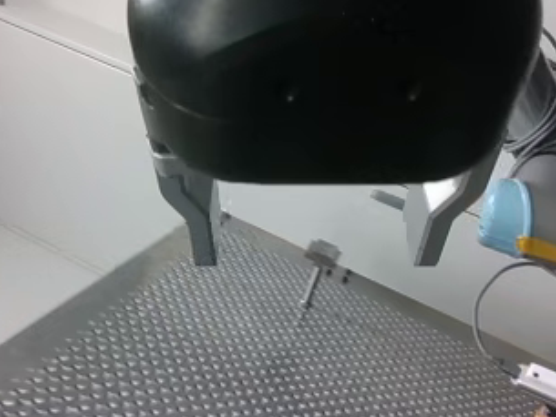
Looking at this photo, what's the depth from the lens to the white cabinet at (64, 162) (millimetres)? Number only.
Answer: 1685
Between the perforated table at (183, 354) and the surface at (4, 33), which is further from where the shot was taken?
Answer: surface at (4, 33)
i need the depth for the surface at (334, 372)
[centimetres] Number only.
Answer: 71.2
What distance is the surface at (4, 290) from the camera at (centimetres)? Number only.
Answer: 162.0
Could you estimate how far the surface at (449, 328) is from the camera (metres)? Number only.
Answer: 0.885
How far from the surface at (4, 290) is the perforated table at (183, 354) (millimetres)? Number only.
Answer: 1182
